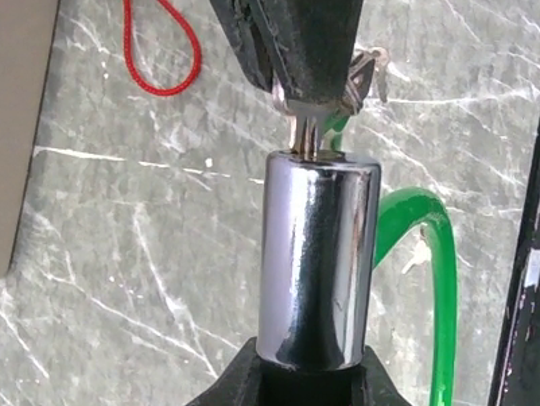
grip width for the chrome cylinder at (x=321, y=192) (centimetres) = 2.0
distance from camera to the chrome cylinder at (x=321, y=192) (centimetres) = 10.0
